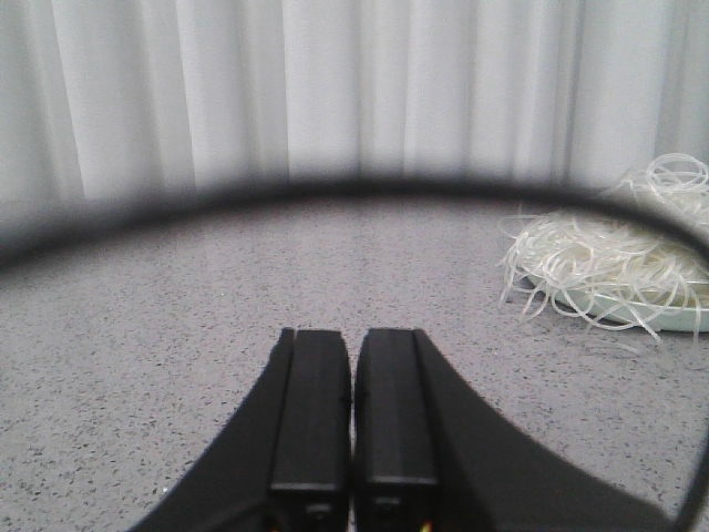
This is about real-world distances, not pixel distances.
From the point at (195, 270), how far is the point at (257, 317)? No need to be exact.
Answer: 12 centimetres
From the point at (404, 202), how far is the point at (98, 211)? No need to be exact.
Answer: 39 centimetres
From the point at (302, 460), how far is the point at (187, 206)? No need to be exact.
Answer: 66 centimetres
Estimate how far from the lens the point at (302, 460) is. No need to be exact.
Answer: 8 centimetres
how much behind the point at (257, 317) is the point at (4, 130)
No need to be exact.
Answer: 29 centimetres
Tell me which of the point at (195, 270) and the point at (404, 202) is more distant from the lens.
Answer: The point at (404, 202)
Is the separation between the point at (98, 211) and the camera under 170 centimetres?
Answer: Yes
